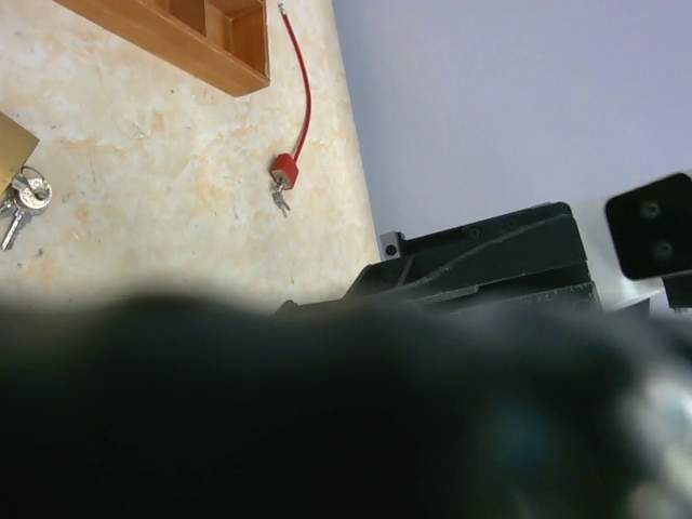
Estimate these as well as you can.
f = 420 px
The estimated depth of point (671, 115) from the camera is 58.2 cm.
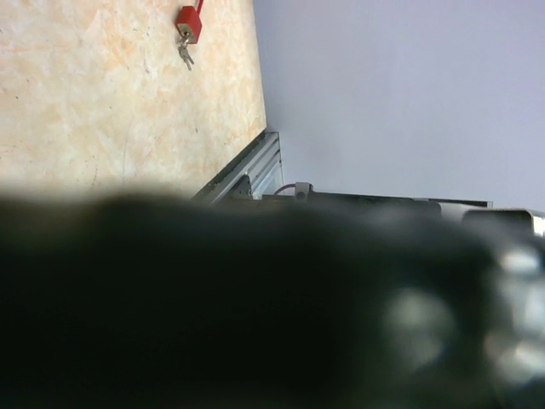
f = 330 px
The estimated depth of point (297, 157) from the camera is 80.2 cm.
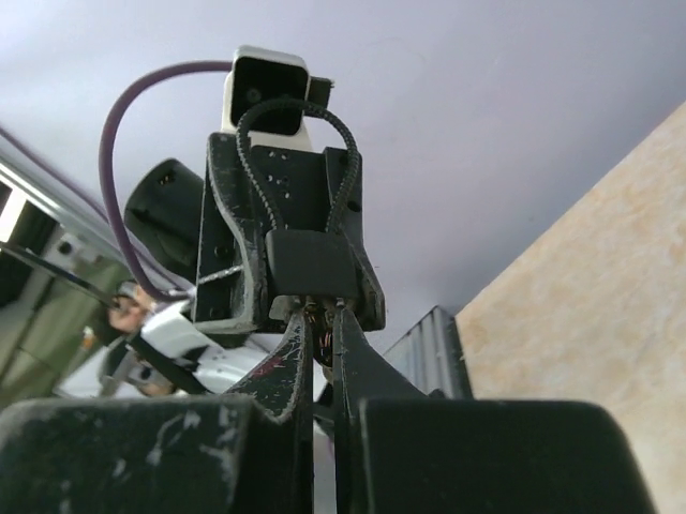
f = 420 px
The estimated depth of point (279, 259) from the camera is 14.7 cm.
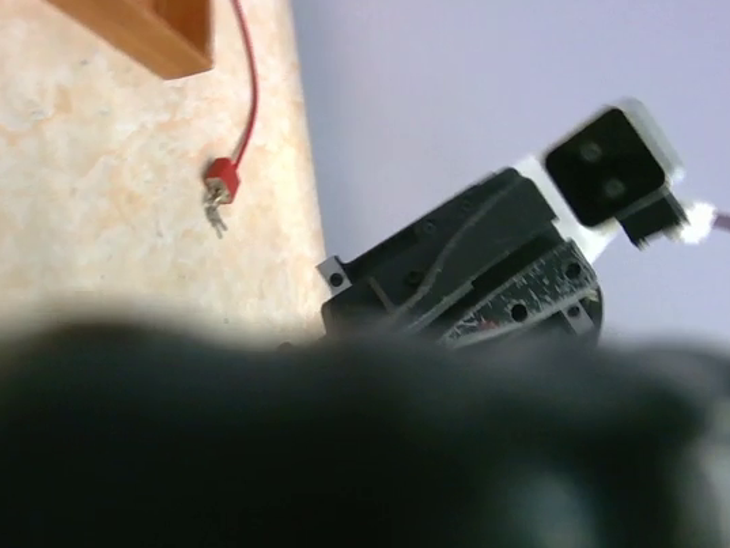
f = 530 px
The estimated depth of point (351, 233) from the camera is 80.0 cm.
